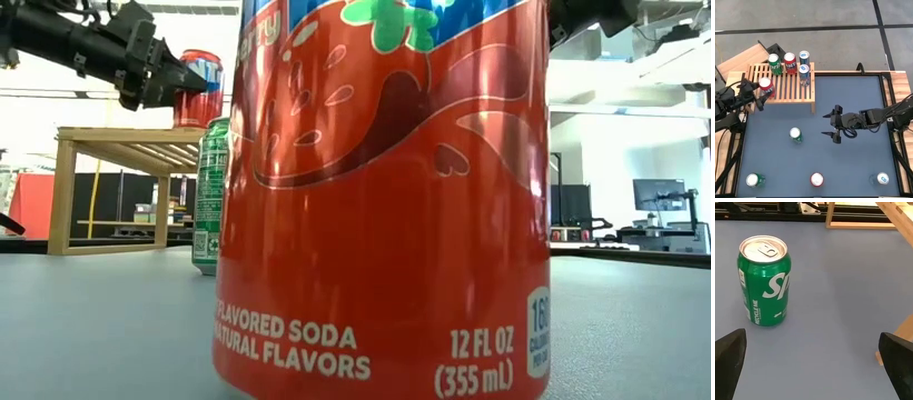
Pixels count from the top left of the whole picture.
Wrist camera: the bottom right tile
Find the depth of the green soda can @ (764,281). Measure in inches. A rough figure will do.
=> 9 in.
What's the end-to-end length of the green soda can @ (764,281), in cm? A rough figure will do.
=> 13 cm.
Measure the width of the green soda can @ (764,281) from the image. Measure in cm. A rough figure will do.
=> 6 cm.
